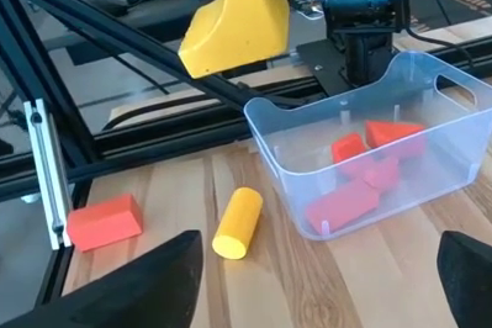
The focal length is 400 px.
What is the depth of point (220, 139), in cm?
47.9
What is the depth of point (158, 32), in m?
0.78
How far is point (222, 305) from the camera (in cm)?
30.6
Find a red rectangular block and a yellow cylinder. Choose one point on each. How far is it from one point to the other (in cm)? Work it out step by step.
Red rectangular block: at (105, 222), depth: about 36.5 cm
Yellow cylinder: at (243, 211), depth: about 35.1 cm
Offset in the image plane: about 12.9 cm
Depth offset = 36.5 - 35.1 = 1.4 cm
Straight-line distance = sqrt(offset in the image plane^2 + depth offset^2) = sqrt(12.9^2 + 1.4^2) = 13.0 cm
